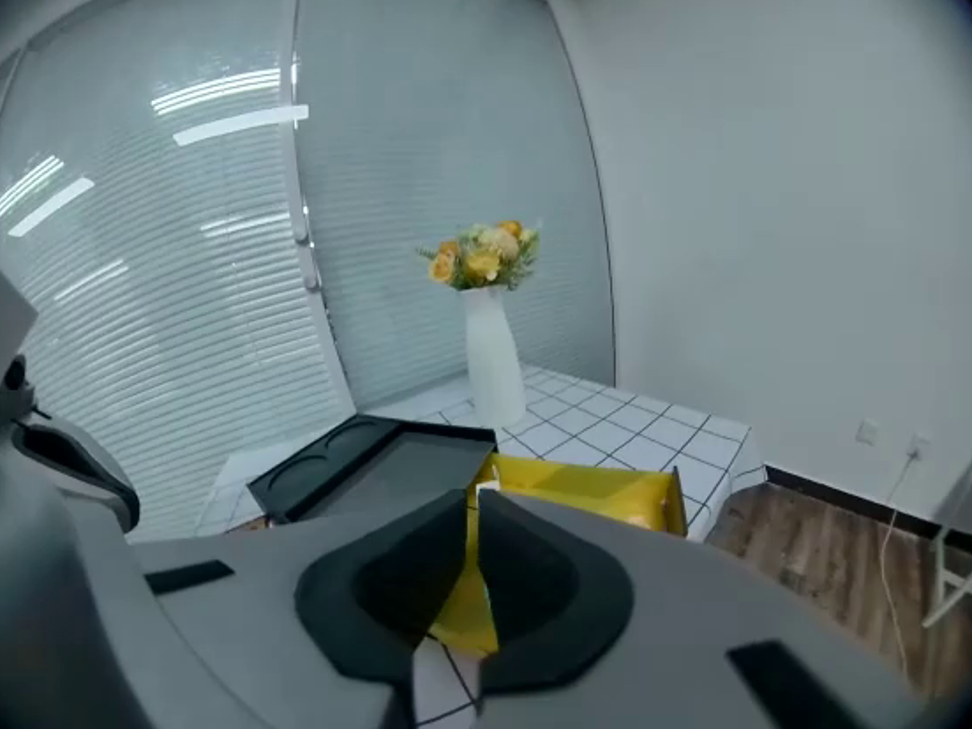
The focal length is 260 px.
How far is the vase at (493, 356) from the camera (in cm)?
43.3
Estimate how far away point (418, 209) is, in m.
0.643
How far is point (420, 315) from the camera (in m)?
0.695
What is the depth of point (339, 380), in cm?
60.5
